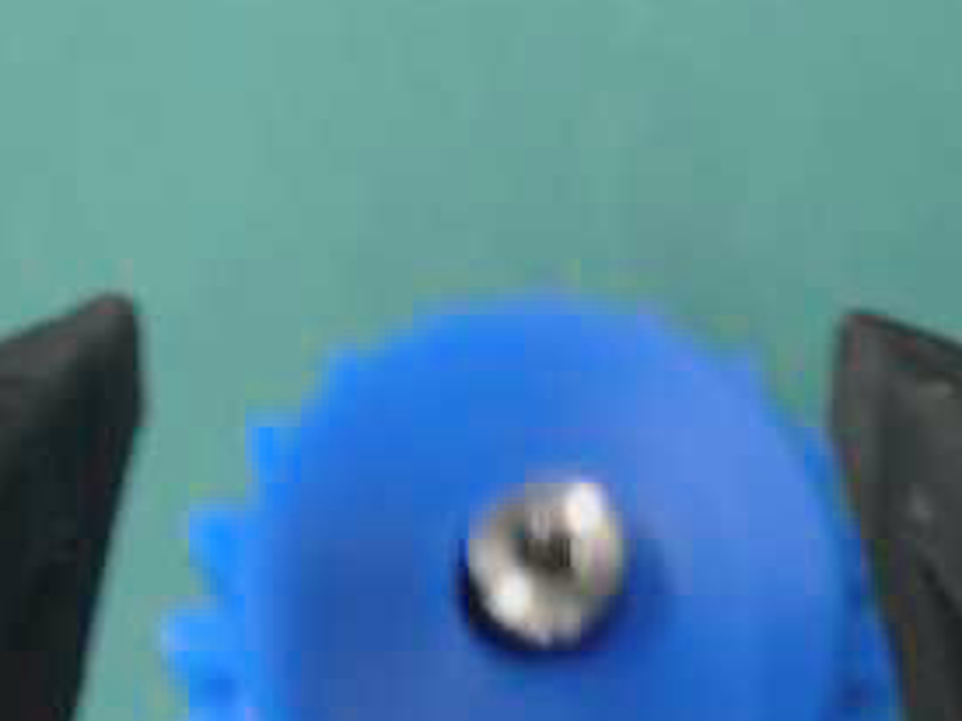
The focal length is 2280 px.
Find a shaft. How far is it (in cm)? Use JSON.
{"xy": [550, 554], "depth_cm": 18.0}
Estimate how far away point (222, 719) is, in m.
0.19
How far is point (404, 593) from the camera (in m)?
0.18
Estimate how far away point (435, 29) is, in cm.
25.8
